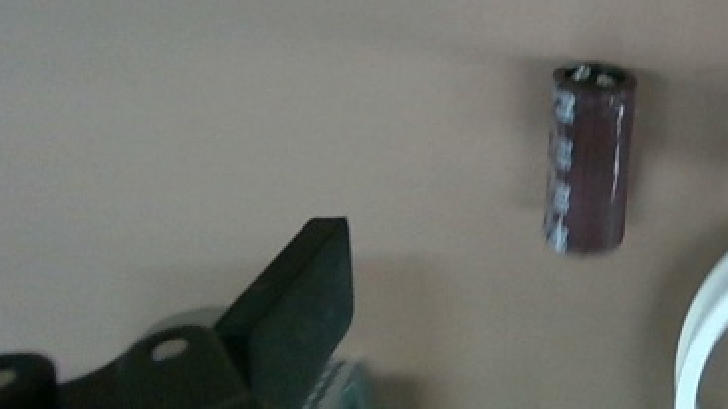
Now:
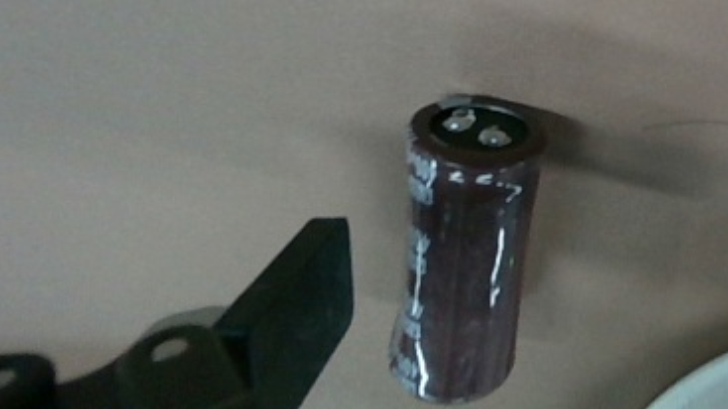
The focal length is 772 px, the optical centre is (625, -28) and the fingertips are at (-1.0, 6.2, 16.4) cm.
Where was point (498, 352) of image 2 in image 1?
[615, 222]
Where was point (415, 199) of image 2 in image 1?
[560, 122]
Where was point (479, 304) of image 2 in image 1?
[605, 189]
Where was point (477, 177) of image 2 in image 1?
[600, 103]
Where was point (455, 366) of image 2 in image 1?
[590, 231]
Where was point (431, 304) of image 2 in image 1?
[574, 190]
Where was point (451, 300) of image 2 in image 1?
[586, 187]
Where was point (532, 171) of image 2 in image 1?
[630, 102]
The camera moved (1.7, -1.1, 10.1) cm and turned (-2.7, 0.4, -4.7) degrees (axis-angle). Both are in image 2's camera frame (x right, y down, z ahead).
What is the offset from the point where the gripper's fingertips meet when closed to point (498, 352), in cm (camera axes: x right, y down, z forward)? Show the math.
Same point in image 1: (615, 222)
Lens distortion: small
Corrected for the turn = (615, 222) rotated by (2.7, -0.4, 4.7) degrees = (591, 181)
Shift in y = 181 - 352 = -171 px
Pixels from centre = 181 - (-28) = 209 px
Depth = (focal length * move down - pixels from centre * move ahead) / shift = (772 * (-1.1) - 209 * 10.1) / (-171) = (-849.2 - 2110.9) / (-171) = -2960.1 / (-171) = 17.3 cm
Right of the camera = (x - centre x) * depth / focal length = (498 - 625) * 17.3 / 772 = -2.8 cm
Down from the camera = (y - centre y) * depth / focal length = (352 - (-28)) * 17.3 / 772 = 8.5 cm
From the fingertips = (right, down, depth) - fingertips = (-2.8, 8.5, 17.3) - (-1.0, 6.2, 16.4) = (-1.8, 2.3, 0.9) cm
Would the fingertips close on that exact spot? no
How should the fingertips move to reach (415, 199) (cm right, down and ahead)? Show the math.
Same point in image 1: (560, 122)
Lens distortion: small
Corrected for the turn = (560, 122) rotated by (2.7, -0.4, 4.7) degrees = (545, 79)
Shift in x = 545 - 415 = 130 px
Pixels from centre = 545 - 625 = -80 px
Depth = (focal length * move right - pixels from centre * move ahead) / shift = (772 * 1.7 - (-80) * 10.1) / 130 = (1312.4 - (-808)) / 130 = 2120.4 / 130 = 16.3 cm
Right of the camera = (x - centre x) * depth / focal length = (415 - 625) * 16.3 / 772 = -4.4 cm
Down from the camera = (y - centre y) * depth / focal length = (199 - (-28)) * 16.3 / 772 = 4.8 cm
From the fingertips = (right, down, depth) - fingertips = (-4.4, 4.8, 16.3) - (-1.0, 6.2, 16.4) = (-3.4, -1.4, -0.1) cm
Would the fingertips close on that exact spot? maybe
